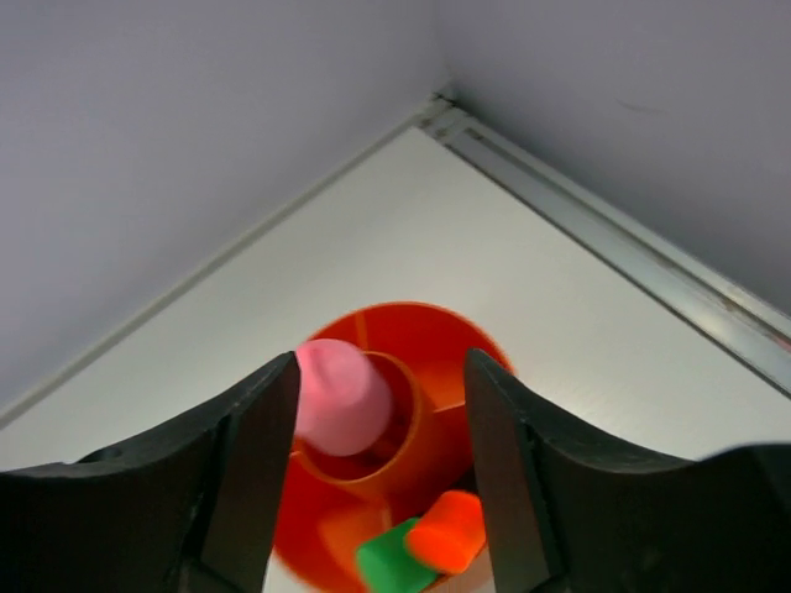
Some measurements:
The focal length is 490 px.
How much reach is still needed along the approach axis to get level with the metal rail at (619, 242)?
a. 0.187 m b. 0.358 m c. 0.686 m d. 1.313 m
a
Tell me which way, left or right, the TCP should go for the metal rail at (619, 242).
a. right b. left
a
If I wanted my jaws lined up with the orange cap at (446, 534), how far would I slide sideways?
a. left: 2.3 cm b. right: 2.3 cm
b
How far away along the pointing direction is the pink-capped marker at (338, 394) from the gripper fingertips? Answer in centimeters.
1.2 cm
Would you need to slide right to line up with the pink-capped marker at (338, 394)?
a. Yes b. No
b
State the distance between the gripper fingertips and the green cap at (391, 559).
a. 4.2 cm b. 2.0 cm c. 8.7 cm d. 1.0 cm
c
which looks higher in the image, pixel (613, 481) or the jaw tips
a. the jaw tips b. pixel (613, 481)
a
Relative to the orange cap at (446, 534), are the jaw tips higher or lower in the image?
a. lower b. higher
b
